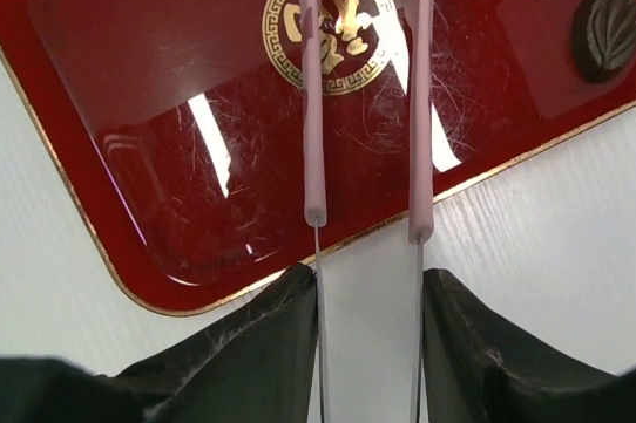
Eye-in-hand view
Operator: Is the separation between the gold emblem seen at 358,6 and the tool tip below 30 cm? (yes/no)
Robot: yes
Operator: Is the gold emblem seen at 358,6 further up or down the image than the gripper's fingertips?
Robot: up
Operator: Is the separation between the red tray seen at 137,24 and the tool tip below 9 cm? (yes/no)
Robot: no
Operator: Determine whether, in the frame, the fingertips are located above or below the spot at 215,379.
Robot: above
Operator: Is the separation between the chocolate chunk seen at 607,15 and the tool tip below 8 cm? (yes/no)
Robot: no
